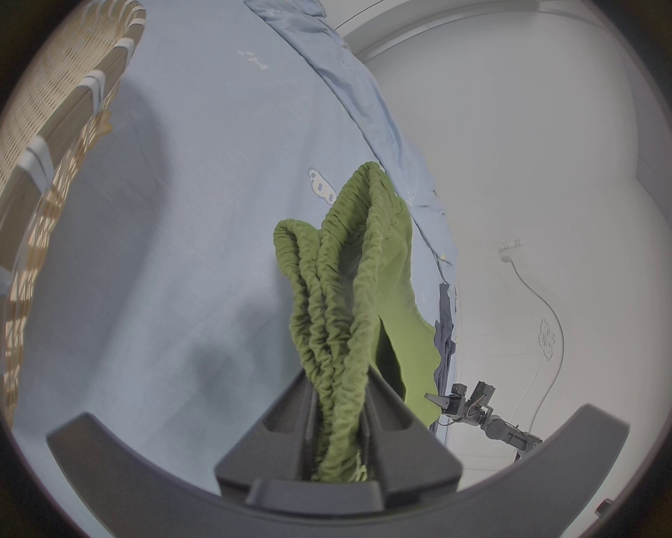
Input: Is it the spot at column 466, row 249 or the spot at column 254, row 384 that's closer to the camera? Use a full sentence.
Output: In the depth comparison of the spot at column 466, row 249 and the spot at column 254, row 384, the closer one is the spot at column 254, row 384.
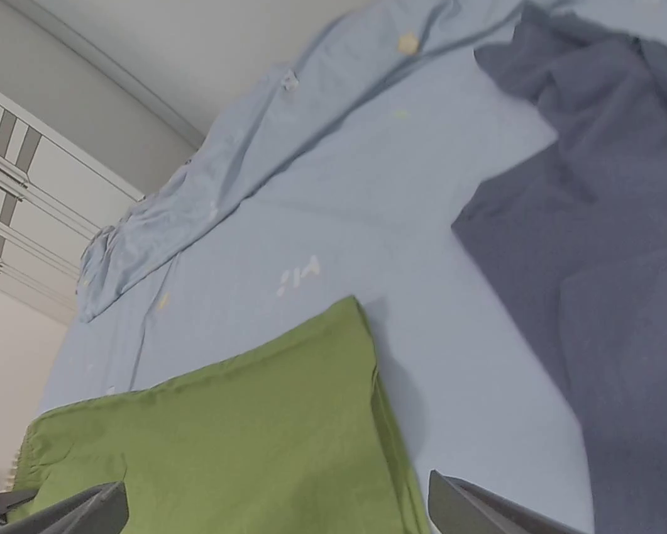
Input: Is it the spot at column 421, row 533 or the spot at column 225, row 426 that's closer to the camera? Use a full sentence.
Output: In the depth comparison of the spot at column 421, row 533 and the spot at column 225, row 426, the closer one is the spot at column 421, row 533.
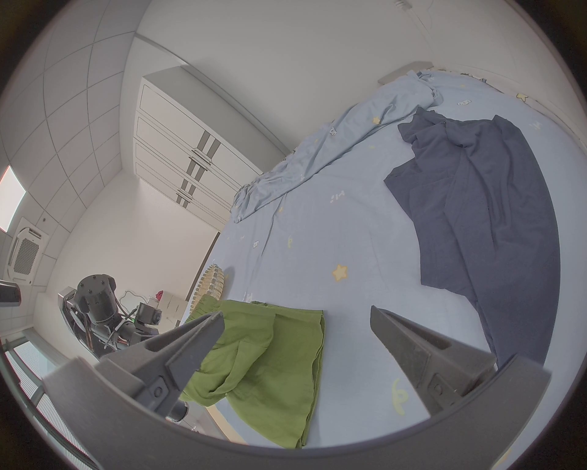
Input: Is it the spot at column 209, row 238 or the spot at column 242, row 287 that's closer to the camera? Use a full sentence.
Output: In the depth comparison of the spot at column 209, row 238 and the spot at column 242, row 287, the closer one is the spot at column 242, row 287.
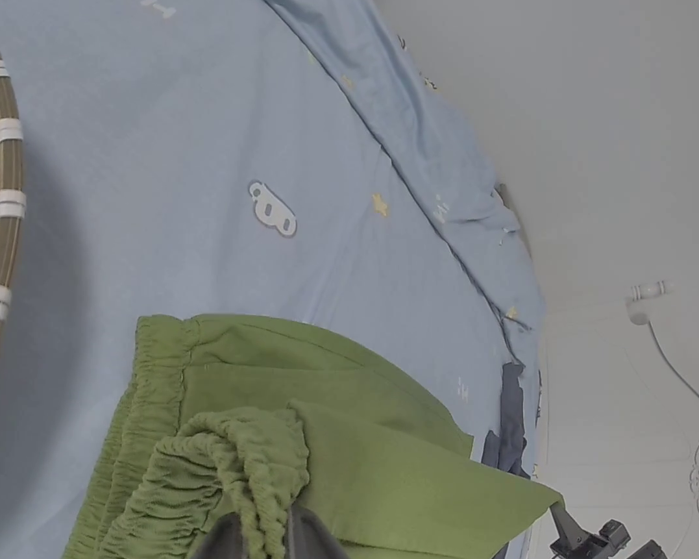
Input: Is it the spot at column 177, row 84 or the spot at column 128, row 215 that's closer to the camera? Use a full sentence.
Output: In the depth comparison of the spot at column 177, row 84 and the spot at column 128, row 215, the closer one is the spot at column 128, row 215.
